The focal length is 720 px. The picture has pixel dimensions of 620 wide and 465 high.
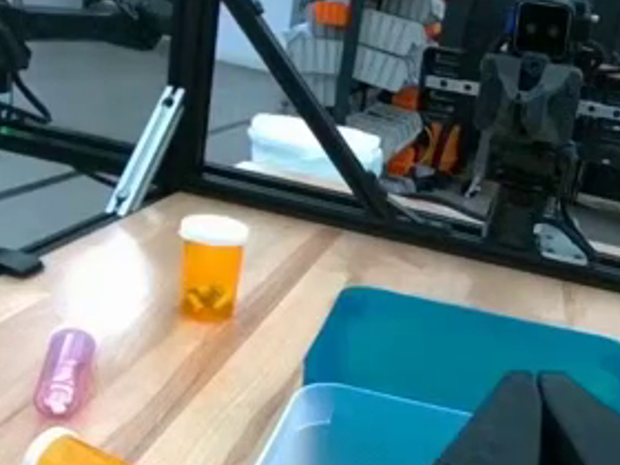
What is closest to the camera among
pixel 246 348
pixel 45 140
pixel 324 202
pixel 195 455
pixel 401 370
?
pixel 195 455

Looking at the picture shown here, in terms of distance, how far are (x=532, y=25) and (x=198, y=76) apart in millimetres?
356

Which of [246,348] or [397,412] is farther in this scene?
[246,348]

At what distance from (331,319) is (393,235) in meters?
0.365

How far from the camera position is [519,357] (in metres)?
0.433

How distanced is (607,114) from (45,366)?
1.400 feet

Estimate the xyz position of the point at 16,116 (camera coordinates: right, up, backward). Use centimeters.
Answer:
(-31.5, 12.7, -88.4)

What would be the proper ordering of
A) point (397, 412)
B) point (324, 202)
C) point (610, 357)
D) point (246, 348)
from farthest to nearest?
point (324, 202) > point (246, 348) > point (610, 357) > point (397, 412)

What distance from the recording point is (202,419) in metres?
0.414

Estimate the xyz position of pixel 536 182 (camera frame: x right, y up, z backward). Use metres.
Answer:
(0.232, 0.052, -0.710)

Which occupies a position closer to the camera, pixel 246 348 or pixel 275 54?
pixel 246 348

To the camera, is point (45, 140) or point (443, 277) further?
point (45, 140)

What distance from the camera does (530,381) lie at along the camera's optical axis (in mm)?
96

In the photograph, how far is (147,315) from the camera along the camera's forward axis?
0.528 meters

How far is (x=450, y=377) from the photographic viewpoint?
1.463ft

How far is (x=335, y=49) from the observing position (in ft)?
9.198

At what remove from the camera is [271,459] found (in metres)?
0.303

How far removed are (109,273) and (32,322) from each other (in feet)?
0.309

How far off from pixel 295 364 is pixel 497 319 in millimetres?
140

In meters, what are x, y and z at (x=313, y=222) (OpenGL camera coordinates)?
(0.007, 0.010, -0.778)

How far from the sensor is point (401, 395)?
45.6 cm

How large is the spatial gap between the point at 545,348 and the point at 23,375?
11.97 inches

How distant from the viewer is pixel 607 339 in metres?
0.419
